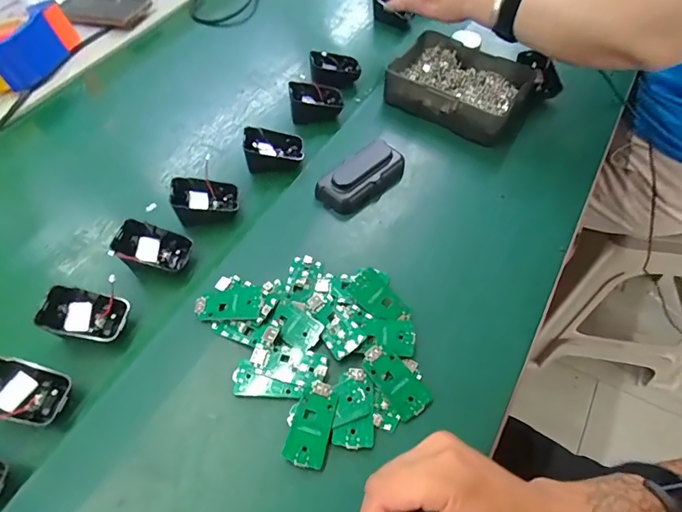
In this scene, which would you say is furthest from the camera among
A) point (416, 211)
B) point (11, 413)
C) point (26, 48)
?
point (26, 48)

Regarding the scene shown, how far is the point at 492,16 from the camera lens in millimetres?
574

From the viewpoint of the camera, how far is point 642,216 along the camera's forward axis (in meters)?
0.754

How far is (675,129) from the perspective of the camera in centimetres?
66.3

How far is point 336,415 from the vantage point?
0.351 metres

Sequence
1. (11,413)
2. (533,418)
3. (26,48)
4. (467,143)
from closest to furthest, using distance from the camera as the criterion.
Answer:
1. (11,413)
2. (467,143)
3. (26,48)
4. (533,418)

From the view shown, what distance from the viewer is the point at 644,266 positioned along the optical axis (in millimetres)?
831

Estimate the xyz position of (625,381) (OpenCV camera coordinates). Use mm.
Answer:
(706, 313, 1100)

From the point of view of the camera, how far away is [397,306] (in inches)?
16.04

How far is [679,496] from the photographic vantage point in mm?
271

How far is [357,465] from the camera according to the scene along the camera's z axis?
337mm

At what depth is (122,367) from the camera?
0.405 m

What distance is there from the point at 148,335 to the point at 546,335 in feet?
2.962

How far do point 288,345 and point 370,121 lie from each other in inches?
13.36

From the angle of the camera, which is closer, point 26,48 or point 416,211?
point 416,211

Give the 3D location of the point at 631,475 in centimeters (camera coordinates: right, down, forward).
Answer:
(19.1, 14.4, 28.8)

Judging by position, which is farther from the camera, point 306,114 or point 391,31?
point 391,31

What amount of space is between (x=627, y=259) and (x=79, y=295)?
2.904ft

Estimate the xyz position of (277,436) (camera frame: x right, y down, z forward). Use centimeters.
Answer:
(-5.0, 14.3, 34.4)

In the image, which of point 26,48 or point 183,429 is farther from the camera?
point 26,48

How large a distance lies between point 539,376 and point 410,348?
0.884 meters

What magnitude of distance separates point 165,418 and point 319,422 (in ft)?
0.426

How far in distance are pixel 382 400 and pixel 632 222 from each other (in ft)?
2.099
